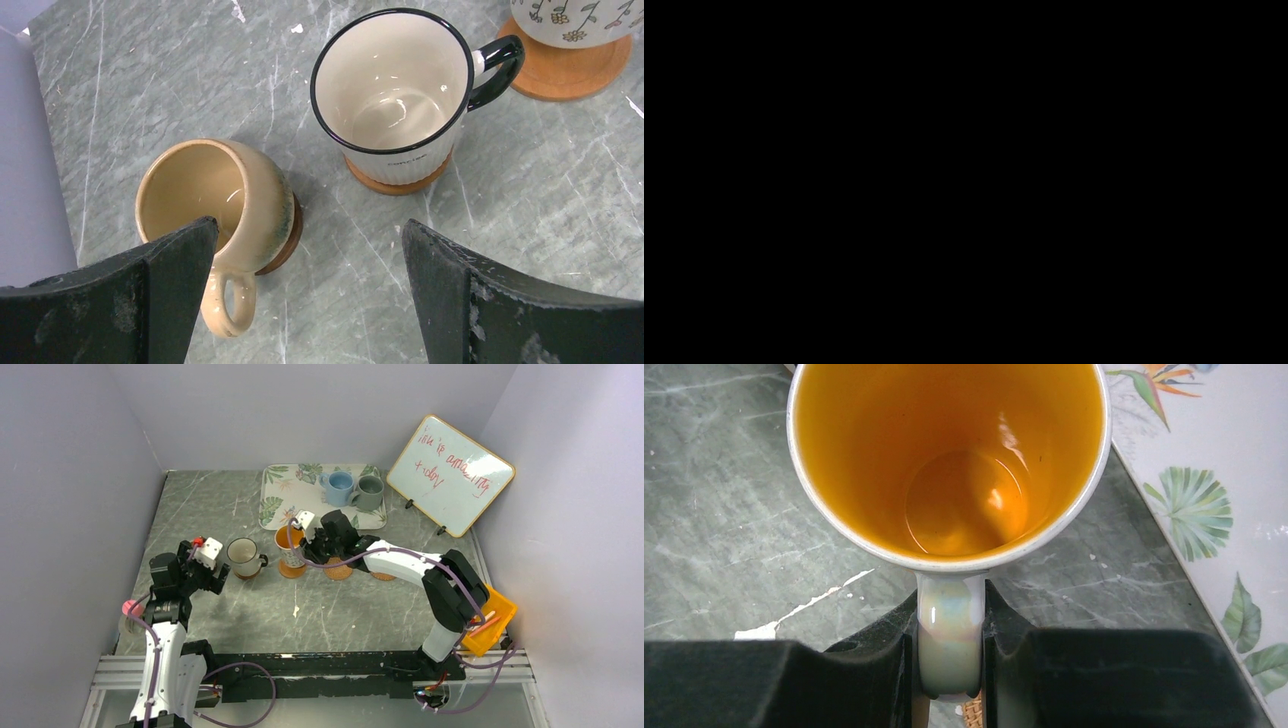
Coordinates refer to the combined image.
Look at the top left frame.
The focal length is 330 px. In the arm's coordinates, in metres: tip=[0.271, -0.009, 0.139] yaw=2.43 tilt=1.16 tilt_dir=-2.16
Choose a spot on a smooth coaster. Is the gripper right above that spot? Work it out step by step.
Smooth coaster: at (566, 70)
Where the gripper would land: (357, 244)
Offset right in the picture ≈ 0.166 m
Offset up in the picture ≈ 0.127 m
Picture right, in the arm's axes = (cos(yaw), sin(yaw)) = (cos(2.43), sin(2.43)) = (-0.757, 0.653)
Picture up, in the arm's axes = (-sin(yaw), cos(yaw)) = (-0.653, -0.757)
Move = offset right · picture right + offset up · picture up = 0.166 · (-0.757, 0.653) + 0.127 · (-0.653, -0.757) = (-0.209, 0.012) m
New position = tip + move = (0.271, -0.009) + (-0.209, 0.012) = (0.062, 0.003) m
Distance to move = √((-0.209)² + 0.012²) = 0.209 m
Lined up (within 0.02 m)? 0.209 ≥ 0.02, so no
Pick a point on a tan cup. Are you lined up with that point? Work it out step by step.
Tan cup: at (216, 199)
Where the gripper would land: (357, 244)
Offset right in the picture ≈ -0.114 m
Offset up in the picture ≈ 0.036 m
Picture right, in the arm's axes = (cos(yaw), sin(yaw)) = (cos(2.43), sin(2.43)) = (-0.757, 0.653)
Picture up, in the arm's axes = (-sin(yaw), cos(yaw)) = (-0.653, -0.757)
Move = offset right · picture right + offset up · picture up = -0.114 · (-0.757, 0.653) + 0.036 · (-0.653, -0.757) = (0.063, -0.102) m
New position = tip + move = (0.271, -0.009) + (0.063, -0.102) = (0.334, -0.111) m
Distance to move = √(0.063² + (-0.102)²) = 0.120 m
Lined up (within 0.02 m)? 0.120 ≥ 0.02, so no
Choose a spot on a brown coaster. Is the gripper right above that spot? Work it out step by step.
Brown coaster: at (395, 184)
Where the gripper would land: (357, 244)
Offset right in the picture ≈ 0.034 m
Offset up in the picture ≈ 0.040 m
Picture right, in the arm's axes = (cos(yaw), sin(yaw)) = (cos(2.43), sin(2.43)) = (-0.757, 0.653)
Picture up, in the arm's axes = (-sin(yaw), cos(yaw)) = (-0.653, -0.757)
Move = offset right · picture right + offset up · picture up = 0.034 · (-0.757, 0.653) + 0.040 · (-0.653, -0.757) = (-0.052, -0.008) m
New position = tip + move = (0.271, -0.009) + (-0.052, -0.008) = (0.219, -0.017) m
Distance to move = √((-0.052)² + (-0.008)²) = 0.053 m
Lined up (within 0.02 m)? 0.053 ≥ 0.02, so no
